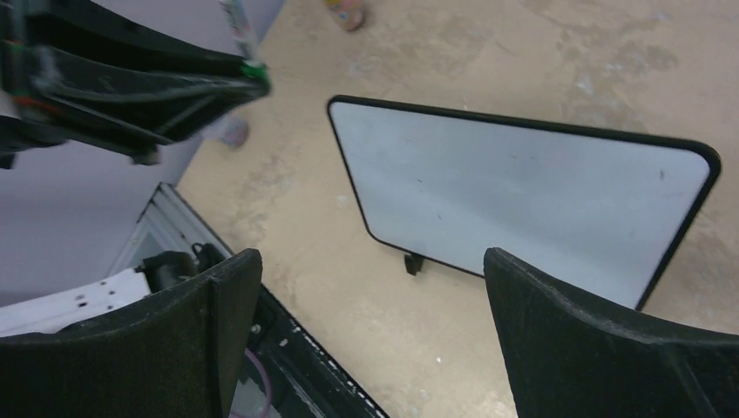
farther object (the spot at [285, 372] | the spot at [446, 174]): the spot at [285, 372]
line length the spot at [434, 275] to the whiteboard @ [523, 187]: 0.20 meters
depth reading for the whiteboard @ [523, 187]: 0.30 meters
